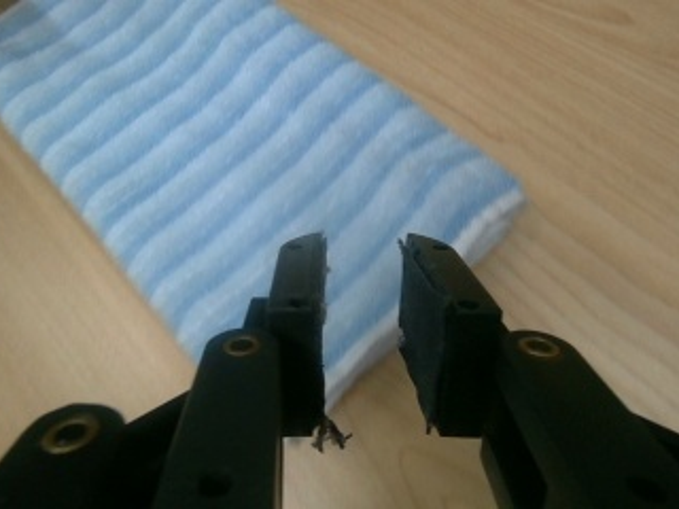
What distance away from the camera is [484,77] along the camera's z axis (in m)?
0.227

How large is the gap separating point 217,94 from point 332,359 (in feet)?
0.491

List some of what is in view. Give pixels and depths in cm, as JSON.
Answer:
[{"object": "towel", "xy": [219, 138], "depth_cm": 22.5}]

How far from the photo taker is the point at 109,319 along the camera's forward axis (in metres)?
0.197

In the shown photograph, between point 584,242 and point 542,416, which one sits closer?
point 542,416

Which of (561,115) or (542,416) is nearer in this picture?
(542,416)

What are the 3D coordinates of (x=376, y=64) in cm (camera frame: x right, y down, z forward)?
(1.8, -9.6, 23.4)

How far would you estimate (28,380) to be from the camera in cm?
19.0

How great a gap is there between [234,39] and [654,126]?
0.210 metres

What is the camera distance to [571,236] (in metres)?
0.197

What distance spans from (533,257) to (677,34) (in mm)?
139

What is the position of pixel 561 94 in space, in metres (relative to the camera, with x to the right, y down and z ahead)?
(0.104, -0.075, 0.221)

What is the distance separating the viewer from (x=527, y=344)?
0.244 feet

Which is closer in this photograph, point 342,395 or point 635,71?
point 342,395

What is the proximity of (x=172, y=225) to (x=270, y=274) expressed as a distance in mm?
54

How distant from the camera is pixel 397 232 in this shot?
194 millimetres

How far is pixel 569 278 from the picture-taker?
0.627ft

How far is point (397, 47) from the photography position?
0.779 feet
